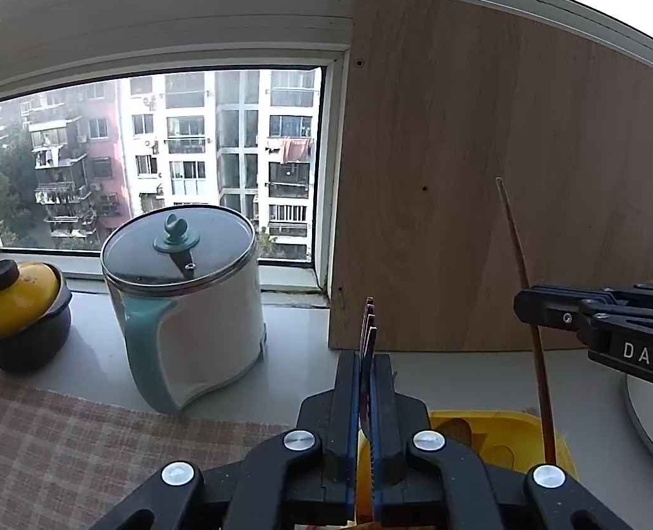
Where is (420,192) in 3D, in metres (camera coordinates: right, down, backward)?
(0.097, -0.076, -0.388)

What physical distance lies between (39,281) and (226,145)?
30.9 cm

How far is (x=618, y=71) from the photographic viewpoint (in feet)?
1.029

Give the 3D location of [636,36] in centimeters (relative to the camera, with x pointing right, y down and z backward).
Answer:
(43.8, -33.7, -35.0)

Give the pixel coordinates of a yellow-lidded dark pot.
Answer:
(17, 309)

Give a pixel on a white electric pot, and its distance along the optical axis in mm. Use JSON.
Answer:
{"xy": [197, 303], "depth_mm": 331}

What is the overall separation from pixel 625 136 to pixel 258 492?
506 millimetres

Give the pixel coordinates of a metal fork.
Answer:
[368,325]

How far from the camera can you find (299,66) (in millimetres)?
419

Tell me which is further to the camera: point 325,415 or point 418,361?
point 418,361

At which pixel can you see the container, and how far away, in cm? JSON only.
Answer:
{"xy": [492, 420], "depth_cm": 23.0}

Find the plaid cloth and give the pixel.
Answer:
[14, 466]

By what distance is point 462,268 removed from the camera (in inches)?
16.64

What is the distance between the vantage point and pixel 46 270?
0.423 meters

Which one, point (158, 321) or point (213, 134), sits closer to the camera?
point (158, 321)

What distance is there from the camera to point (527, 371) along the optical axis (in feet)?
1.445

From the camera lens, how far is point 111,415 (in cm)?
35.3

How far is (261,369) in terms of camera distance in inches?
17.16

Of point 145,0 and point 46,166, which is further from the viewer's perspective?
point 46,166

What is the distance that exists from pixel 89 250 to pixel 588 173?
0.742 m

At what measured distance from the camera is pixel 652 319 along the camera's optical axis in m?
0.107

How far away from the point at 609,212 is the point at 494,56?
243mm
